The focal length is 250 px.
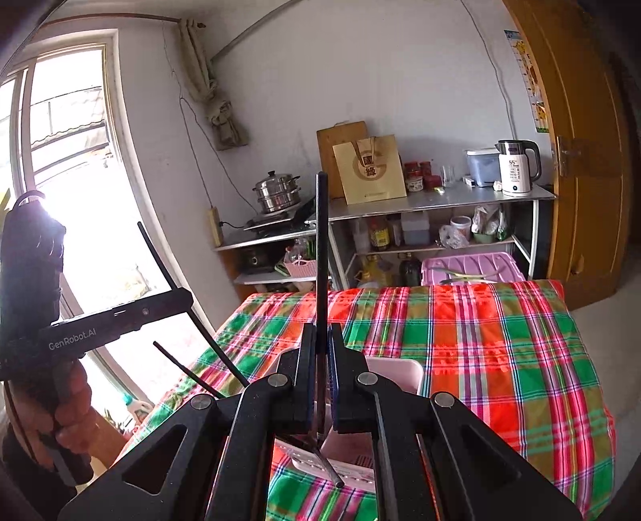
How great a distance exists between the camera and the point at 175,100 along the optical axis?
1.05m

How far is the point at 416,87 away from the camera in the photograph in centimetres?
102.5

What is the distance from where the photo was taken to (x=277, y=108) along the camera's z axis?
4.402 ft

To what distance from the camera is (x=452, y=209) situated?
4.210 feet

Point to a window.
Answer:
(80, 192)

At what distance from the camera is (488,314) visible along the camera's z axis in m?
0.36

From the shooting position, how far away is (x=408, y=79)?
1.01 meters

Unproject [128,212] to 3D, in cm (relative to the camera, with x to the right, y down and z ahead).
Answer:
(-112.5, -33.4, 111.4)

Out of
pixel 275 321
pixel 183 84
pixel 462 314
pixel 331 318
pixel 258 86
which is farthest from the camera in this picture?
pixel 258 86

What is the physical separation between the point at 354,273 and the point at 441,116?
1.07 m

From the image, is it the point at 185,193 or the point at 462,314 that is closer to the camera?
the point at 462,314

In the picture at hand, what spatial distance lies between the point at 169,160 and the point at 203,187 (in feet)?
0.94

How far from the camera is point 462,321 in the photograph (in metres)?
0.38

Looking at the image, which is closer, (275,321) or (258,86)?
(275,321)

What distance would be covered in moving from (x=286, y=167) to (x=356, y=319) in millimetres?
1336

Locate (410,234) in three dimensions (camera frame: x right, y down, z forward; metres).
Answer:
(0.523, -0.196, 1.333)

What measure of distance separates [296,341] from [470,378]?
1.056ft

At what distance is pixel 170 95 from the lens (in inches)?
39.88
